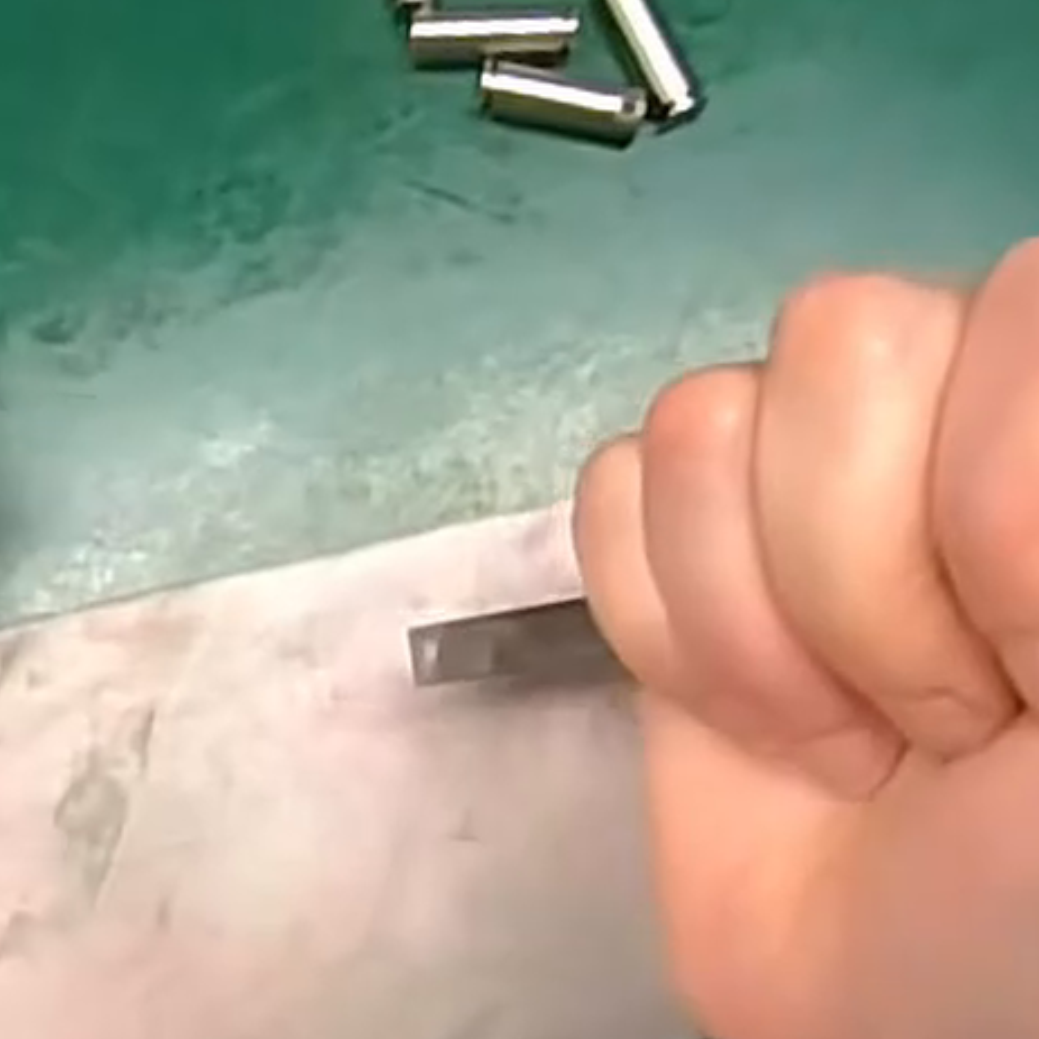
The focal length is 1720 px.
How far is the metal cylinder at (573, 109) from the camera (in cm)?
25.8
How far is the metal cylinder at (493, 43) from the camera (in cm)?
25.6
